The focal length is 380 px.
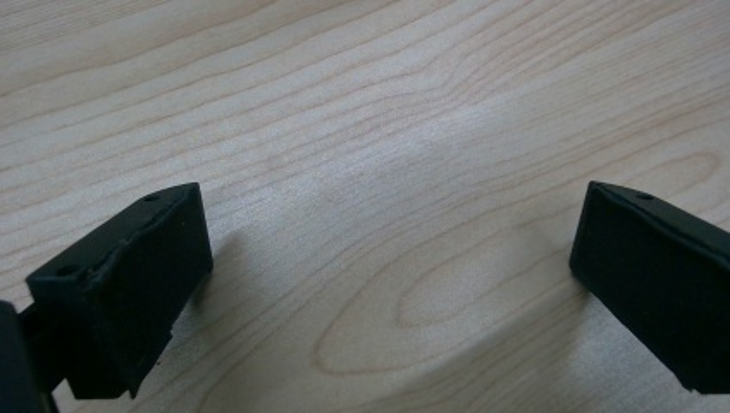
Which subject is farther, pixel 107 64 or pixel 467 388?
pixel 107 64

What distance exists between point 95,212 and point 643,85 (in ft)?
0.579

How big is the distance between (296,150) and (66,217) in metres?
0.066

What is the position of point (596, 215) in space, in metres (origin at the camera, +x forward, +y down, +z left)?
(0.080, 0.002, -0.050)

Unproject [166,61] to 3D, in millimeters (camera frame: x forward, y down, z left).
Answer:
(123, -48, 66)

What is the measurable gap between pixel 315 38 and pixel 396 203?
0.067m

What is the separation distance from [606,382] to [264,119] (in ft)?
0.387

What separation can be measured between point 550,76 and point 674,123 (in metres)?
0.042

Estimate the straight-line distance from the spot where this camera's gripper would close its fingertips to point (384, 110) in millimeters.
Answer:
33

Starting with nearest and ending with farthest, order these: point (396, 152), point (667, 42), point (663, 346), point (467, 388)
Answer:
point (663, 346), point (467, 388), point (396, 152), point (667, 42)

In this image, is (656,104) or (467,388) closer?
(467,388)

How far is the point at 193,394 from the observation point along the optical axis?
88 millimetres

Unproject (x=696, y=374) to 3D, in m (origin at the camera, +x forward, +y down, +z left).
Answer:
(0.062, 0.028, -0.055)

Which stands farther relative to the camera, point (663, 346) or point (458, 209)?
point (458, 209)

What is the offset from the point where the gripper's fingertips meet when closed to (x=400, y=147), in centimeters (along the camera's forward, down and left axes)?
(0.3, -2.0, -0.1)

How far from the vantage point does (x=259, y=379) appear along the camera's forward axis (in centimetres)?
9.0

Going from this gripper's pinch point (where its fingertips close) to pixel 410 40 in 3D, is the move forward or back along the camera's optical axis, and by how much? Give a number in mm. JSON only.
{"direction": "forward", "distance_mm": 19}

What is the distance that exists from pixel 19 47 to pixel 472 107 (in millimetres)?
151

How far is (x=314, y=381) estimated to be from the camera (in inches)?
3.55

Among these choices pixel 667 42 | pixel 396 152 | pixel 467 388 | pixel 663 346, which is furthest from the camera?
pixel 667 42

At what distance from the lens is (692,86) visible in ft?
0.415

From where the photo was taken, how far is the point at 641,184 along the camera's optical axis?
112 millimetres

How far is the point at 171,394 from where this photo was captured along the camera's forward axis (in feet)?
0.289

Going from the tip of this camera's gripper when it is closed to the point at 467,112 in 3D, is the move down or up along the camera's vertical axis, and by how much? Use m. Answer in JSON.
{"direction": "up", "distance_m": 0.032}

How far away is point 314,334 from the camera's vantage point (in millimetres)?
94

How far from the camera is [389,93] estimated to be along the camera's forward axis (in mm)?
121

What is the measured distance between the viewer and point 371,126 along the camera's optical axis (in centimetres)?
11.7
